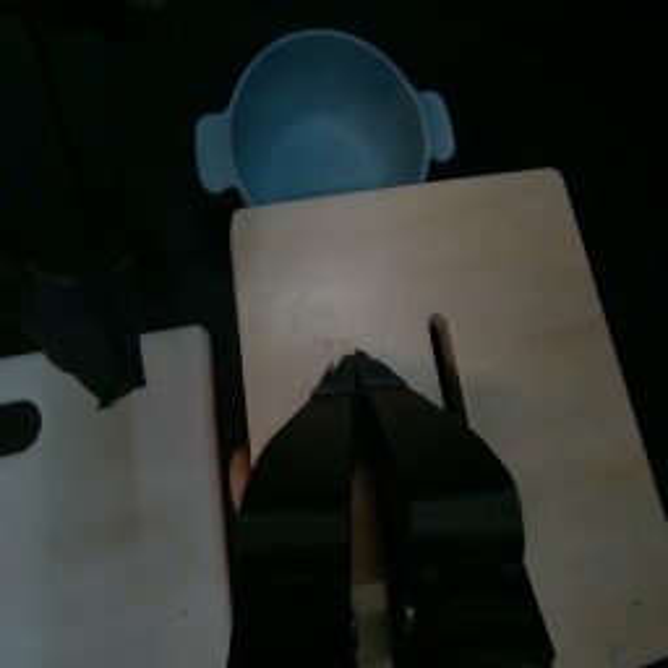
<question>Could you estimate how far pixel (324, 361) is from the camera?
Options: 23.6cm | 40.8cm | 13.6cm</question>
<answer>13.6cm</answer>
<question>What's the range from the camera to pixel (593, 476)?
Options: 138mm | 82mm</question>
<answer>138mm</answer>
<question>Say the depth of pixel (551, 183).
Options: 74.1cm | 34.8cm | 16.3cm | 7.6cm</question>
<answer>16.3cm</answer>
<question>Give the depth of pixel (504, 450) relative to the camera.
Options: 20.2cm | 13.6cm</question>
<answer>13.6cm</answer>
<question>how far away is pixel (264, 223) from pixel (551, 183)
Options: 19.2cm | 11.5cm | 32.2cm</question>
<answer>11.5cm</answer>
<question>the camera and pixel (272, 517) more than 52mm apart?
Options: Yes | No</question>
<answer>Yes</answer>
